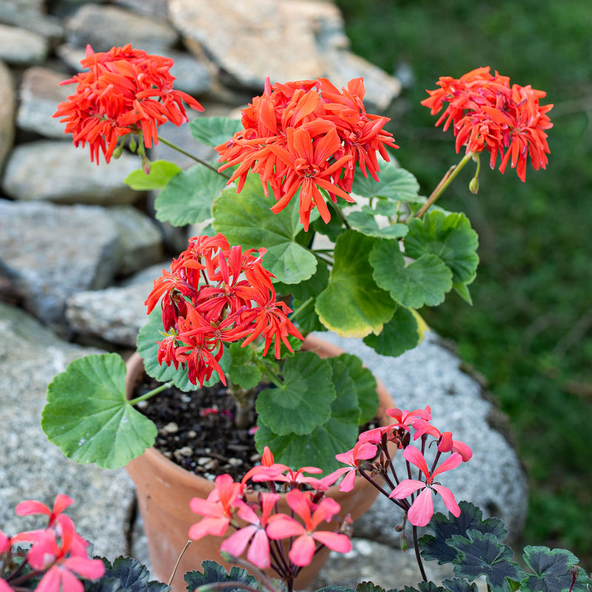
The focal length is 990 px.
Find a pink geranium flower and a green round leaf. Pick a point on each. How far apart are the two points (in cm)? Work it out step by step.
Pink geranium flower: at (308, 527), depth: about 49.8 cm
Green round leaf: at (95, 414), depth: about 69.6 cm
Offset in the image plane: about 15.1 cm
Depth offset = 69.6 - 49.8 = 19.8 cm
Total distance = sqrt(offset in the image plane^2 + depth offset^2) = sqrt(15.1^2 + 19.8^2) = 24.9 cm
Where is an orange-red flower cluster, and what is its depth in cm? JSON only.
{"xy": [308, 143], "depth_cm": 55.7}
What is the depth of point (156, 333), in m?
0.679
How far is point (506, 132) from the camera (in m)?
0.638
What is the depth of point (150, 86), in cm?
64.4
